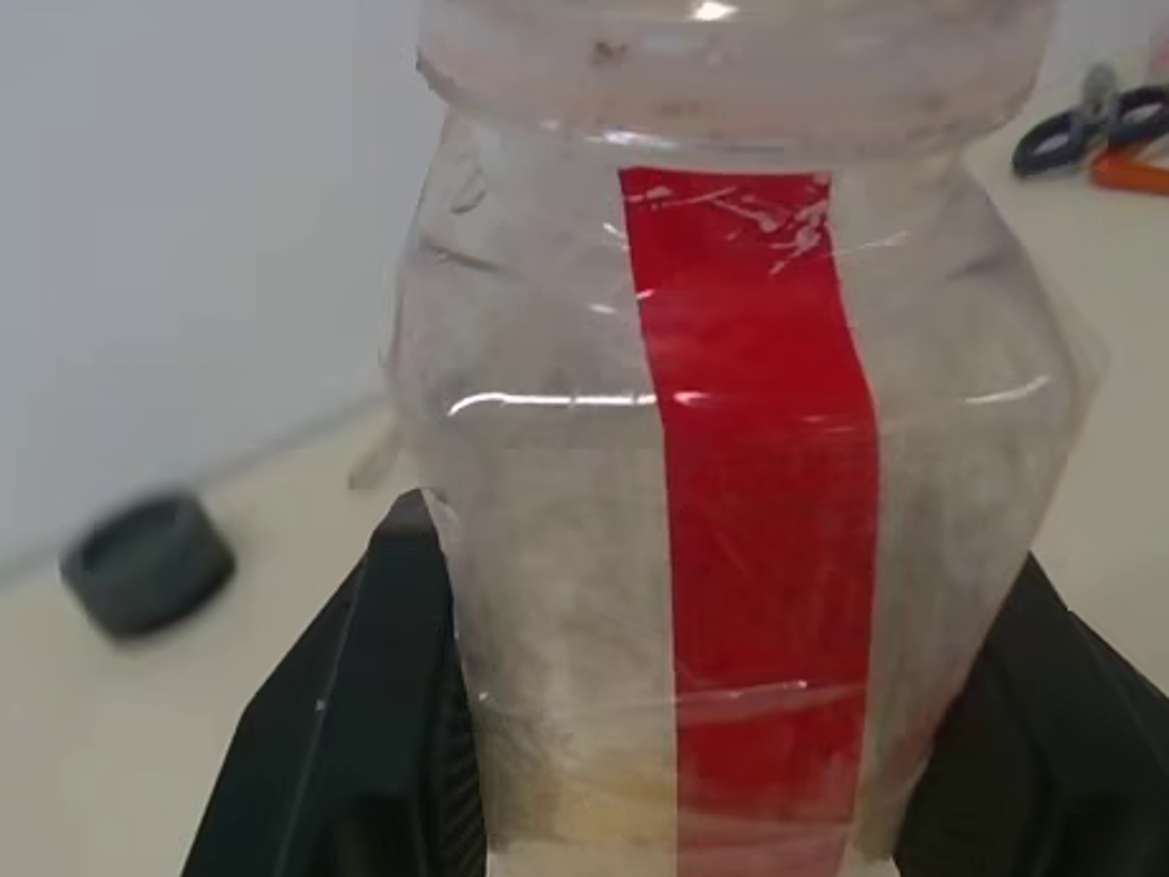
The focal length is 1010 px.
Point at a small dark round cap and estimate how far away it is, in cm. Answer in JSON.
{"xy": [150, 563], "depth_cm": 39.0}
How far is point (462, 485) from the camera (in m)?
0.061
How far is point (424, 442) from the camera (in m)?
0.061
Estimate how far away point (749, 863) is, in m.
0.070
